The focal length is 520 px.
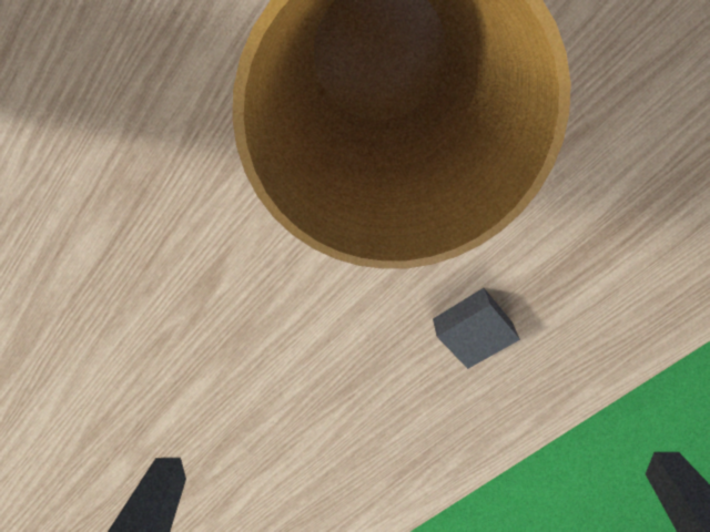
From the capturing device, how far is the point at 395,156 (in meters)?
0.22

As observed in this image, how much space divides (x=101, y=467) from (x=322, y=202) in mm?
320

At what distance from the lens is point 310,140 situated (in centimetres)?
19.7

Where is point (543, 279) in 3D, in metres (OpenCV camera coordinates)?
(0.108, 0.008, 0.299)

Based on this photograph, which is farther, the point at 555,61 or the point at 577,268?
the point at 577,268

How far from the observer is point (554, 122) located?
0.14 meters

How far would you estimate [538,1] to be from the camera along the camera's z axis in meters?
0.12

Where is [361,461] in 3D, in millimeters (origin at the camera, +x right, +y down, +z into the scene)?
(5, 145, 385)

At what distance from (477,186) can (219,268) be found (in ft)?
0.55

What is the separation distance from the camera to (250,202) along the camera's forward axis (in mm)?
269

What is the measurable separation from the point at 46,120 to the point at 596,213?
0.28 m

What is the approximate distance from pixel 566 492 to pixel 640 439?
0.926ft

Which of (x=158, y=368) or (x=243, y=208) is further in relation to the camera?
(x=158, y=368)

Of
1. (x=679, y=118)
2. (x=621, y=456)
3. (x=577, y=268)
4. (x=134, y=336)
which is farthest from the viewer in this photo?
(x=621, y=456)

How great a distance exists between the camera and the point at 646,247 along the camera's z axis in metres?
0.29

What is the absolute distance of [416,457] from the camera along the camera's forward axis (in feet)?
1.26

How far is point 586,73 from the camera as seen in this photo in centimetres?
23.7
